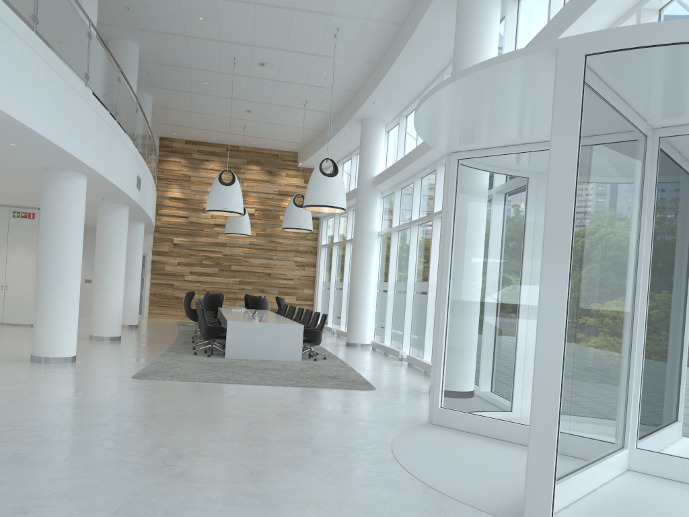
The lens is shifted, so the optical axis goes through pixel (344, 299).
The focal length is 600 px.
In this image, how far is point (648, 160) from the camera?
11.8 ft

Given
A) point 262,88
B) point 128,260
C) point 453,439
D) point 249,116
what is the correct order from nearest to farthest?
point 453,439
point 262,88
point 128,260
point 249,116

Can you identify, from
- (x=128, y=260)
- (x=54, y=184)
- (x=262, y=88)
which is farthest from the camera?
(x=128, y=260)

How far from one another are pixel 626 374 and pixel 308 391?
5.47m

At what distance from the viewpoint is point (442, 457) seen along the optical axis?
215 inches

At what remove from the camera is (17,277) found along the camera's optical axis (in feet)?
50.8

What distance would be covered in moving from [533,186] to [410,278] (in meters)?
7.69

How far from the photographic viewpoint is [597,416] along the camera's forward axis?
369cm

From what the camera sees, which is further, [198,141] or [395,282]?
[198,141]

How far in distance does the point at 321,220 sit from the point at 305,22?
1149 cm

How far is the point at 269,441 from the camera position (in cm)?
563

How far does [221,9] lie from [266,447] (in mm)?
9331

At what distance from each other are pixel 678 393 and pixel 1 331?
47.0 feet

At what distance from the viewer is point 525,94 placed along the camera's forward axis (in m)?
4.78

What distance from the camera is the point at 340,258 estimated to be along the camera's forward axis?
21073 millimetres

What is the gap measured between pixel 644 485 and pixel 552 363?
88cm

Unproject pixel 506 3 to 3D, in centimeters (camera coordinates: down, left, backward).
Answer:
(-453, -248, -914)

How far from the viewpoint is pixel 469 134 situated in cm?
604

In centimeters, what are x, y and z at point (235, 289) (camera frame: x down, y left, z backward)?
(-38, 415, -2264)

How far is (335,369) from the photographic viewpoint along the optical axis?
10970 mm

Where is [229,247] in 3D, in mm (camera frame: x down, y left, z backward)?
(-1986, 4344, -22595)

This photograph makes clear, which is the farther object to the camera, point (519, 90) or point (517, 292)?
point (517, 292)

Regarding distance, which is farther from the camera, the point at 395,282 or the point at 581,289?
the point at 395,282
